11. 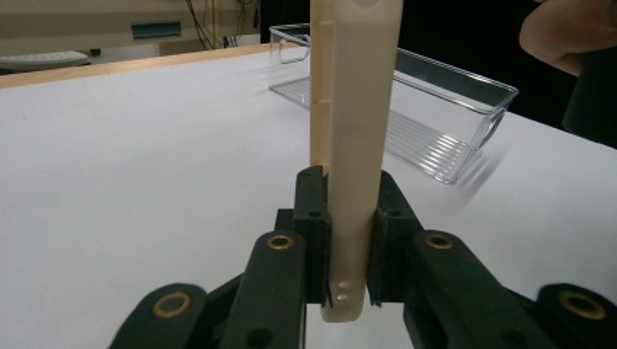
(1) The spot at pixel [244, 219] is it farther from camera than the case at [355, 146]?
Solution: yes
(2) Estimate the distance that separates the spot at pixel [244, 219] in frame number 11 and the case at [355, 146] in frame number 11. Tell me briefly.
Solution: It's about 6.2 in.
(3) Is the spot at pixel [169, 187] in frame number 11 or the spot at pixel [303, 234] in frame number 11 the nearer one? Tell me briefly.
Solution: The nearer one is the spot at pixel [303, 234] in frame number 11.
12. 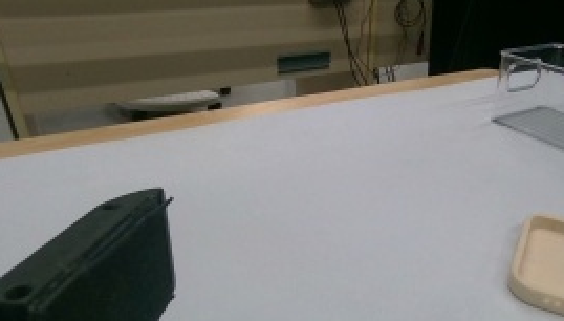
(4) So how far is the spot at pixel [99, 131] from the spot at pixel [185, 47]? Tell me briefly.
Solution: About 40.8 in.
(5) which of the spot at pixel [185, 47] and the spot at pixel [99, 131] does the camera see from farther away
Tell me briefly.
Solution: Looks like the spot at pixel [185, 47].
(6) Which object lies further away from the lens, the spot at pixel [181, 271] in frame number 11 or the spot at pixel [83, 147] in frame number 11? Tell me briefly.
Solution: The spot at pixel [83, 147] in frame number 11 is further away.
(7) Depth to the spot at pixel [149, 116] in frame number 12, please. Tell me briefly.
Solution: 84.7 in.
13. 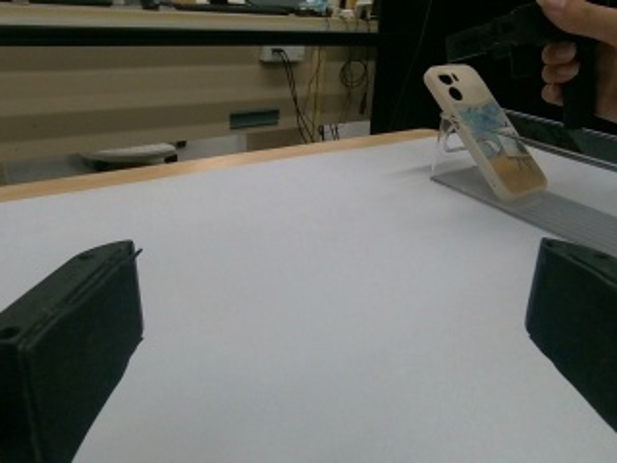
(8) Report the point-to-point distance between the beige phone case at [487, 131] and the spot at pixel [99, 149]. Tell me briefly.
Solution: Close to 50.7 in.
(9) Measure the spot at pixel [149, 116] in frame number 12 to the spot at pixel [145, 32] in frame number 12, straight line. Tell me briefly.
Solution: Looks like 30.6 in.
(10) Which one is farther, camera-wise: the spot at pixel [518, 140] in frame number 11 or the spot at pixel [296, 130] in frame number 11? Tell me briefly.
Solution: That's the spot at pixel [518, 140] in frame number 11.
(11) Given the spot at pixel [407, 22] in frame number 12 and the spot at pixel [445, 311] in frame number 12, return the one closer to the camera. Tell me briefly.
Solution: The closer one is the spot at pixel [445, 311] in frame number 12.
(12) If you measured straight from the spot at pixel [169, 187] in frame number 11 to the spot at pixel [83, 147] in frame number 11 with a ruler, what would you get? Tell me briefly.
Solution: 3.6 in
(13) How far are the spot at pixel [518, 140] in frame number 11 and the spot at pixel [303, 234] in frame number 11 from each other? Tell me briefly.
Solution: I'd say 15.8 in.
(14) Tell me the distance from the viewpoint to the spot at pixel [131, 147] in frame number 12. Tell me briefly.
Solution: Roughly 16.5 in.
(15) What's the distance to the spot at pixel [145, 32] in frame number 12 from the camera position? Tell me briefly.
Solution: Close to 55.9 in.
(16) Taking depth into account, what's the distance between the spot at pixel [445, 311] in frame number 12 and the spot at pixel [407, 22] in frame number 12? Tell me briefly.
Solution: My estimate is 68.0 in.
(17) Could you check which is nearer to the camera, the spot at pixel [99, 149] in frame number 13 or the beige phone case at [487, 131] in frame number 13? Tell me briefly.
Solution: The beige phone case at [487, 131] in frame number 13 is closest.
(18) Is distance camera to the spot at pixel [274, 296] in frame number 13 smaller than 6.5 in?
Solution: no
